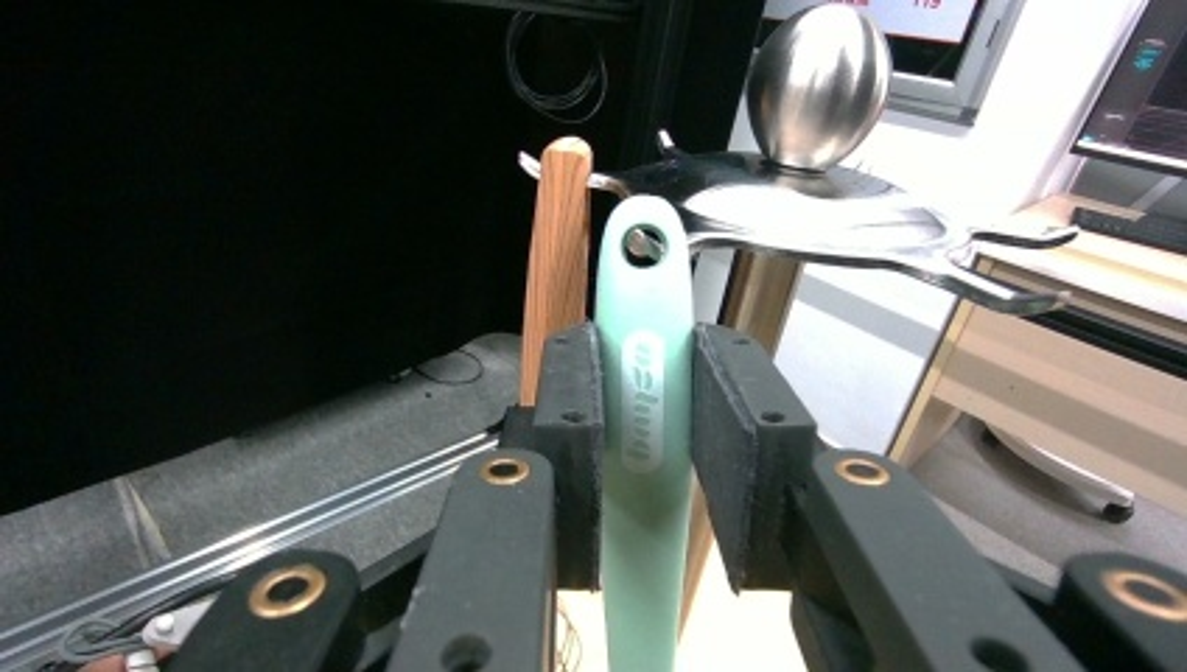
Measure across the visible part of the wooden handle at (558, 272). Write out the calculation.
Real size ≈ 1.6 cm
Edge pixels: (530, 269), (586, 275)
Apparent size = sqrt((586 - 530)^2 + (275 - 269)^2) = 56 px
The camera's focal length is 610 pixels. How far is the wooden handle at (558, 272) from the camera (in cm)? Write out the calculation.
Depth = focal length * real size / apparent size = 610 * 1.6 / 56 = 17.4 cm
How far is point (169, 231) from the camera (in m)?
1.047
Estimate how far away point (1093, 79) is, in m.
1.285
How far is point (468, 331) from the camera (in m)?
1.709
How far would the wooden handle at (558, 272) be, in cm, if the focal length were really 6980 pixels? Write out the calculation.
Depth = focal length * real size / apparent size = 6980 * 1.6 / 56 = 199.4 cm
